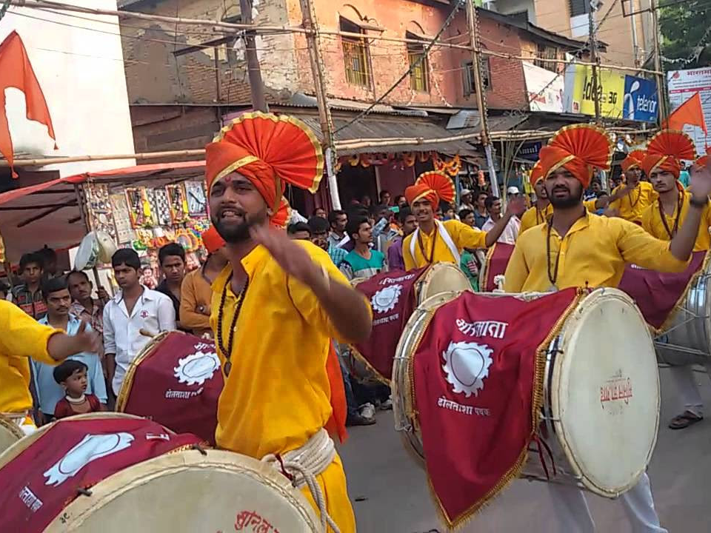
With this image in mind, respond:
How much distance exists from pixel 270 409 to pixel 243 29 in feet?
30.2

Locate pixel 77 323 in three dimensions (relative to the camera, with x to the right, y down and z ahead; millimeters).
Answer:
(-2012, 415, 5806)

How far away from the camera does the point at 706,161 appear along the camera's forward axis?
4.07 meters

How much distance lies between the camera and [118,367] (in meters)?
5.59

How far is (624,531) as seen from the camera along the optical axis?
14.1ft

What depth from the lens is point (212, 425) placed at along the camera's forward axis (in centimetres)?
356

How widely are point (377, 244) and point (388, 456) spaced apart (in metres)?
4.47

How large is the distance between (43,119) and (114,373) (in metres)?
3.27

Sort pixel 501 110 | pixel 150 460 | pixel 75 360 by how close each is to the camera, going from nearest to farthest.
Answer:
pixel 150 460 < pixel 75 360 < pixel 501 110

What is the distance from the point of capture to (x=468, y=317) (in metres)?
3.64

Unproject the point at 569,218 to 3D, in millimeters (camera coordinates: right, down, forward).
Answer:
(1143, -259, 4343)

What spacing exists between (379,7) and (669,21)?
11331mm

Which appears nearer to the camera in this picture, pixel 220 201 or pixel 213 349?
pixel 220 201

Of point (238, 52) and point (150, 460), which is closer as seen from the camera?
point (150, 460)

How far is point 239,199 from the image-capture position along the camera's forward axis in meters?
2.59

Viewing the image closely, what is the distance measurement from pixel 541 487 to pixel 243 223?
10.8ft

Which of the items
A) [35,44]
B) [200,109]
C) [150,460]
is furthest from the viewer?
[200,109]

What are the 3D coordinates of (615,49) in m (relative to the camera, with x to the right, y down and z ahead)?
(11.02, -9.20, 34.41)

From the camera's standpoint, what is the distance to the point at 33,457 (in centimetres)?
241

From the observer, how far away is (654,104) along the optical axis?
2221 centimetres

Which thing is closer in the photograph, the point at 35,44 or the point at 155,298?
the point at 155,298

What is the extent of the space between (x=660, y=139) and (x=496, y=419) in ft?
13.0

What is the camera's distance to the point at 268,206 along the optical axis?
2706 mm
